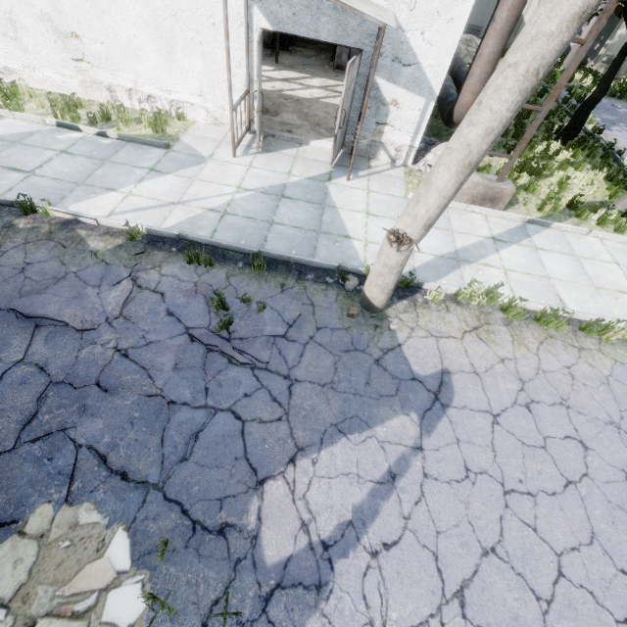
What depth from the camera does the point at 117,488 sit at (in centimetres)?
335

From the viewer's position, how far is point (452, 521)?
11.9 ft

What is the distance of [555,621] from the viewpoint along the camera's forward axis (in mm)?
3209

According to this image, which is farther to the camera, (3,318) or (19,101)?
(19,101)

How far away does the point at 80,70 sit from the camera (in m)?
8.23

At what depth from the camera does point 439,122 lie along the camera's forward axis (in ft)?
37.2

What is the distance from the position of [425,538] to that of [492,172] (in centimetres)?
986

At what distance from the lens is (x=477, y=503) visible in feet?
12.4

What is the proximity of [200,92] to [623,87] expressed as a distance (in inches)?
939

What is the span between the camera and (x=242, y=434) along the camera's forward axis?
390 cm

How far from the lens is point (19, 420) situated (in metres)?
3.62

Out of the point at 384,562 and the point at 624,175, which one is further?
the point at 624,175

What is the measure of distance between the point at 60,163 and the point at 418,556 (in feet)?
31.1

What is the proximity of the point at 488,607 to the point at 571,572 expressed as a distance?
1129 mm

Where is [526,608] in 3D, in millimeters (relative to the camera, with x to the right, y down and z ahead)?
(2202, 3053, 3240)

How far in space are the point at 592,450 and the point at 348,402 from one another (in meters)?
3.51

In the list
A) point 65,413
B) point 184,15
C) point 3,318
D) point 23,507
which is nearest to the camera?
point 23,507

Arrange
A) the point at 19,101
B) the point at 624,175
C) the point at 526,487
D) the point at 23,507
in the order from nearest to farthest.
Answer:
the point at 23,507
the point at 526,487
the point at 19,101
the point at 624,175

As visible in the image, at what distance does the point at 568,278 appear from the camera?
675 cm

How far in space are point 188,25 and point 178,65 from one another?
0.89m

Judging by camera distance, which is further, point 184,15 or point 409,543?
point 184,15

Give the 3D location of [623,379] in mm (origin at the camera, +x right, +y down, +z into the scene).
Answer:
(5204, 1110, 5262)

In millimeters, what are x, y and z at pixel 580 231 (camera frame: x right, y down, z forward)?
(6736, -2064, 7910)
